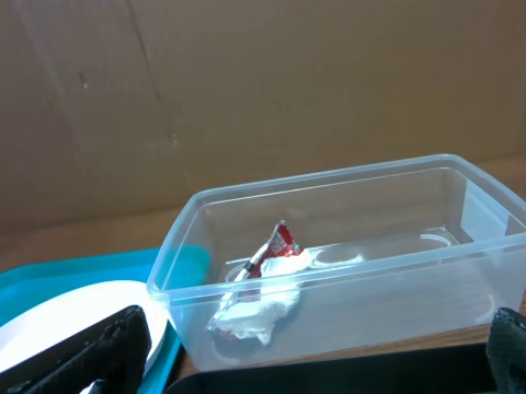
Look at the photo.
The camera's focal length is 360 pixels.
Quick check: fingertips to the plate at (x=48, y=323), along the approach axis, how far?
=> 20.2cm ahead.
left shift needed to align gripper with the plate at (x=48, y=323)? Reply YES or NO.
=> YES
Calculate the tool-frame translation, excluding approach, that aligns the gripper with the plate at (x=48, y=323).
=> Shift 27.9cm to the left and 20.0cm down.
